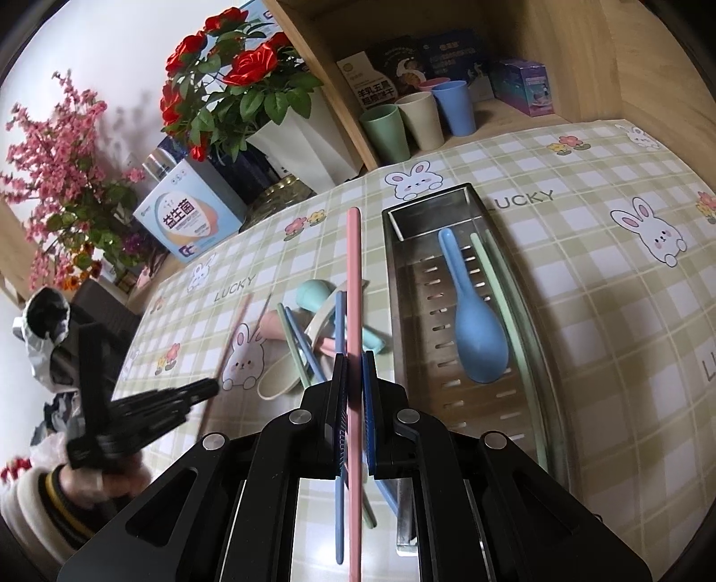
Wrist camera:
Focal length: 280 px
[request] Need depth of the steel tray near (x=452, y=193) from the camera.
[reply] About 9.7 inches
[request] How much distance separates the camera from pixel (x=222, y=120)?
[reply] About 12.5 inches
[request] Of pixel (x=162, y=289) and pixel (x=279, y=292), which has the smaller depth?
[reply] Pixel (x=279, y=292)
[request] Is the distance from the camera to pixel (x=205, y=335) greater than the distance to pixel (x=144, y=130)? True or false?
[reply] False
